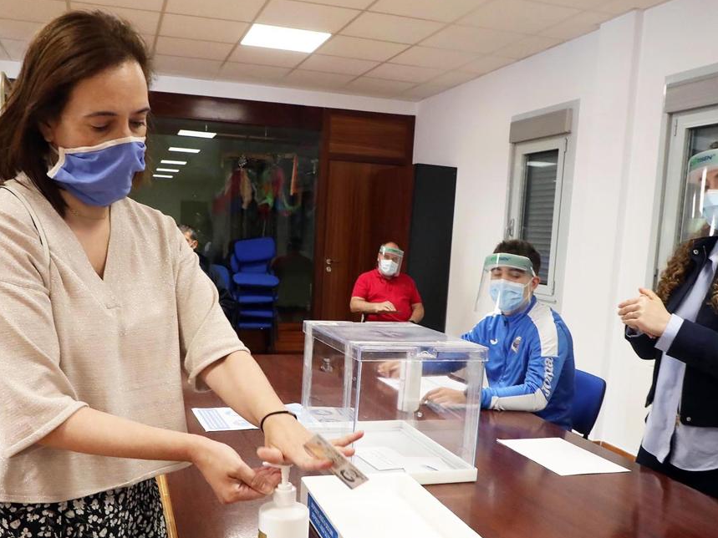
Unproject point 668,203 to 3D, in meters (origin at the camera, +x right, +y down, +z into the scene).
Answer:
(1.79, -0.38, 3.64)

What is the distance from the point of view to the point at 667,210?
3.64m

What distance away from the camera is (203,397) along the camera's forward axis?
2.01 meters

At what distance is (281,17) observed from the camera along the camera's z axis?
13.6 ft

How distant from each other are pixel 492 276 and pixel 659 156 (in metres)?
2.08

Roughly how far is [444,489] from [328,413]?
40 centimetres

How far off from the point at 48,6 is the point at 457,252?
3929 mm

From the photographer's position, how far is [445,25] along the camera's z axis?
13.7 feet

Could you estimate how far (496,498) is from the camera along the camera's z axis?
133 cm

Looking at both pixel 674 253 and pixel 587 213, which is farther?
pixel 587 213

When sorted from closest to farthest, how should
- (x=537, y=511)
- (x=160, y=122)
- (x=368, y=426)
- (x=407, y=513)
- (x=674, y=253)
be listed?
1. (x=407, y=513)
2. (x=537, y=511)
3. (x=368, y=426)
4. (x=674, y=253)
5. (x=160, y=122)

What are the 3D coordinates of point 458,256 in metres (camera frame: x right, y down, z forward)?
(0.94, -0.12, 5.80)

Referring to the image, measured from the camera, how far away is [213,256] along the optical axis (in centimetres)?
626

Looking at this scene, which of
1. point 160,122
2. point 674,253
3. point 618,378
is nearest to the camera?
point 674,253

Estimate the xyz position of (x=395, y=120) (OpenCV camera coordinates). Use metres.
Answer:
(0.39, -1.63, 6.63)

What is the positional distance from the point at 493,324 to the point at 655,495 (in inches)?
38.2

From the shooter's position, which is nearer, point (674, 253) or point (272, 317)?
point (674, 253)

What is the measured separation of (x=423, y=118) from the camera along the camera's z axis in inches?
257

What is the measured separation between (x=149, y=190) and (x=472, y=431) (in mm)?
5278

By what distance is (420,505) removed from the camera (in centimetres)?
104

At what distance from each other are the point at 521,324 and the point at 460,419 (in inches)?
30.4

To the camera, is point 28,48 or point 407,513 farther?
point 407,513

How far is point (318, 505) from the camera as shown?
1.02 metres
